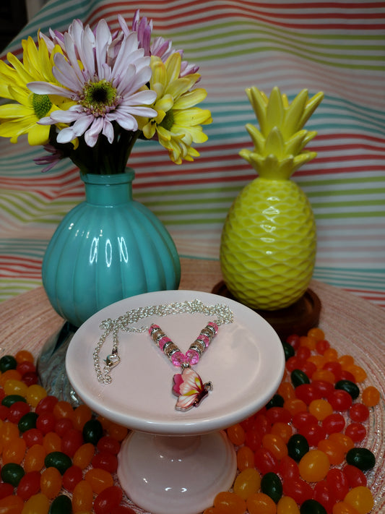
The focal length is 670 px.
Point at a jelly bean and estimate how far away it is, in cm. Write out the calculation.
Position in the image: (297, 490)
Opposite edges: (282, 484), (312, 496)
Apparent span = sqrt((312 - 282)^2 + (496 - 484)^2) = 32 px
Actual span: about 2.1 cm
Distance = focal length * actual span / apparent span = 670 * 2.1 / 32 = 44.0 cm
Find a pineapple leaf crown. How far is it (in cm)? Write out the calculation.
Position in the image: (279, 132)
Opposite edges: (272, 178), (285, 95)
Apparent span = sqrt((285 - 272)^2 + (178 - 95)^2) = 84 px
Actual span: about 7.0 cm
Distance = focal length * actual span / apparent span = 670 * 7.0 / 84 = 55.8 cm
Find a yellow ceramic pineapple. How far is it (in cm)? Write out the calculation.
Position in the image: (272, 209)
Opposite edges: (261, 309), (279, 90)
Apparent span = sqrt((279 - 261)^2 + (309 - 90)^2) = 220 px
Actual span: about 18.4 cm
Distance = focal length * actual span / apparent span = 670 * 18.4 / 220 = 56.0 cm
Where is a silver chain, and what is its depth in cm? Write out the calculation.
Position in the image: (144, 314)
Opposite edges: (93, 353), (223, 303)
Apparent span = sqrt((223 - 93)^2 + (353 - 303)^2) = 139 px
Actual span: about 10.0 cm
Distance = focal length * actual span / apparent span = 670 * 10.0 / 139 = 48.2 cm
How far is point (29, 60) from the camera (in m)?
0.44
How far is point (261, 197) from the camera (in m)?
0.56
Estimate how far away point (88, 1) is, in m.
0.68
